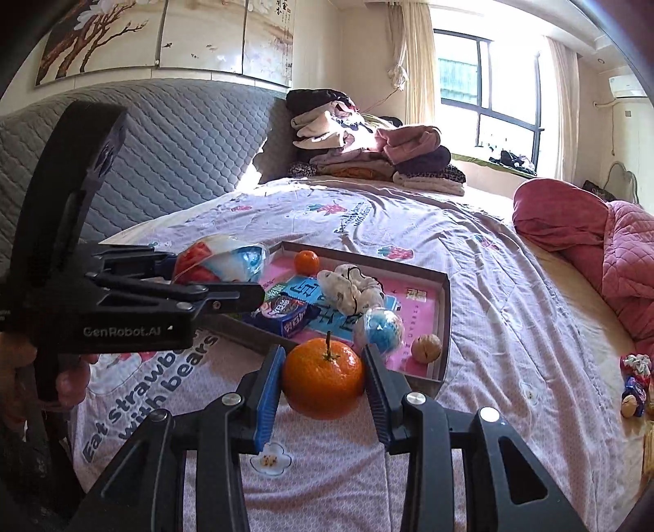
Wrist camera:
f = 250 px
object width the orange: 37 millimeters.
